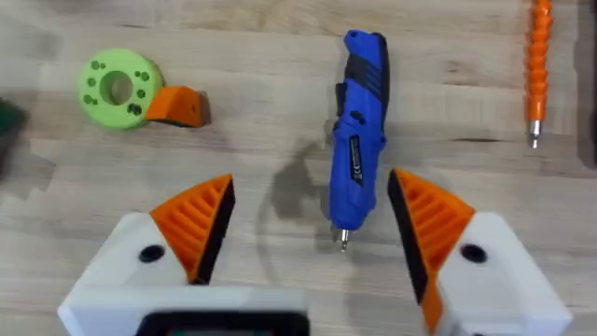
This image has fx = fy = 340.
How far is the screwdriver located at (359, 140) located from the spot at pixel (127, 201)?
Around 27.5 cm.

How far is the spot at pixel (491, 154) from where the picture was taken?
Around 37.4 cm.

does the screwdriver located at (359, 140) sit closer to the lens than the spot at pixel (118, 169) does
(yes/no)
Yes.

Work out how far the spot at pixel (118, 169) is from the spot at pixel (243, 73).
Around 18.4 cm.

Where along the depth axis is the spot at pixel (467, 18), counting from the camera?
Around 37.4 cm.

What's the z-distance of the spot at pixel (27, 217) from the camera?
Around 40.2 cm.

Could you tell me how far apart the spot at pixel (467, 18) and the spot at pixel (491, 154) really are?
Around 15.2 cm.

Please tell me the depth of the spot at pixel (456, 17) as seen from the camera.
Around 37.4 cm.

